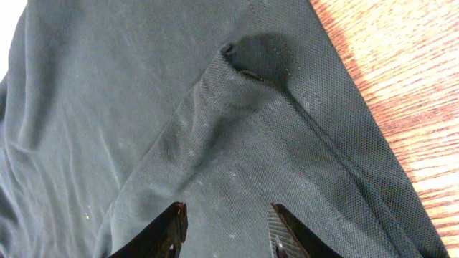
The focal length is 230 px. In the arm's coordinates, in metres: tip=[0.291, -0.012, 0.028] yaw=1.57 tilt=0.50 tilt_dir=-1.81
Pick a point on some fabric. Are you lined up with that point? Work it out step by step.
Fabric: at (144, 127)
Where the gripper would land: (262, 171)
Error right in the picture ≈ -0.090 m
Error up in the picture ≈ 0.011 m
Picture right, in the arm's axes = (cos(yaw), sin(yaw)) = (cos(1.57), sin(1.57)) = (0.001, 1.000)
Picture up, in the arm's axes = (-sin(yaw), cos(yaw)) = (-1.000, 0.001)
Move = error right · picture right + error up · picture up = -0.090 · (0.001, 1.000) + 0.011 · (-1.000, 0.001) = (-0.011, -0.090) m
Target = tip + move = (0.291, -0.012) + (-0.011, -0.090) = (0.280, -0.102) m
Distance to move = √((-0.011)² + (-0.090)²) = 0.091 m
Lined up (within 0.02 m)? 0.091 ≥ 0.02, so no
